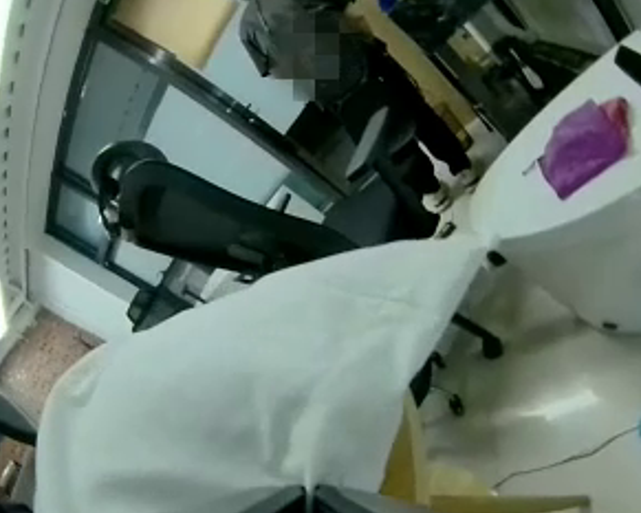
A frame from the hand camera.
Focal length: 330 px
depth at point (x=186, y=58) - 2.38 metres
sensor-to-point (x=344, y=216) distance - 1.10 metres
larger camera distance point (x=236, y=183) or point (x=172, y=45) - point (x=236, y=183)
point (x=23, y=335) distance from viewpoint - 3.74 metres
point (x=250, y=91) range from camera - 2.52 metres
